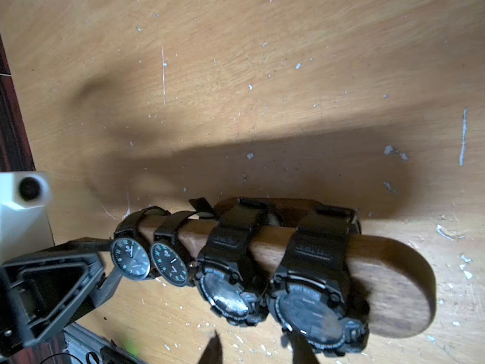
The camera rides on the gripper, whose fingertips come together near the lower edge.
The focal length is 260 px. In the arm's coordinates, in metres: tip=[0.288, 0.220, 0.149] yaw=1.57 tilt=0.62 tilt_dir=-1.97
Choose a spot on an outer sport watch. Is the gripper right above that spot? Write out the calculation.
Outer sport watch: pixel (313, 318)
Spot straight below the gripper: (296, 296)
Error right in the picture ≈ 0.007 m
Error up in the picture ≈ -0.012 m
Picture right, in the arm's axes = (cos(yaw), sin(yaw)) = (cos(1.57), sin(1.57)) = (0.001, 1.000)
Picture up, in the arm's axes = (-sin(yaw), cos(yaw)) = (-1.000, 0.001)
Move = error right × picture right + error up × picture up = 0.007 × (0.001, 1.000) + (-0.012) × (-1.000, 0.001) = (0.012, 0.007) m
New position = tip + move = (0.288, 0.220) + (0.012, 0.007) = (0.300, 0.227) m
Distance to move = √(0.012² + 0.007²) = 0.014 m
Lined up (within 0.02 m)? 0.014 < 0.02, so yes
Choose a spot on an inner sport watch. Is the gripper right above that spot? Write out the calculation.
Inner sport watch: pixel (227, 297)
Spot straight below the gripper: (296, 296)
Error right in the picture ≈ -0.047 m
Error up in the picture ≈ -0.020 m
Picture right, in the arm's axes = (cos(yaw), sin(yaw)) = (cos(1.57), sin(1.57)) = (0.001, 1.000)
Picture up, in the arm's axes = (-sin(yaw), cos(yaw)) = (-1.000, 0.001)
Move = error right × picture right + error up × picture up = -0.047 × (0.001, 1.000) + (-0.020) × (-1.000, 0.001) = (0.020, -0.047) m
New position = tip + move = (0.288, 0.220) + (0.020, -0.047) = (0.308, 0.173) m
Distance to move = √(0.020² + (-0.047)²) = 0.051 m
Lined up (within 0.02 m)? 0.051 ≥ 0.02, so no
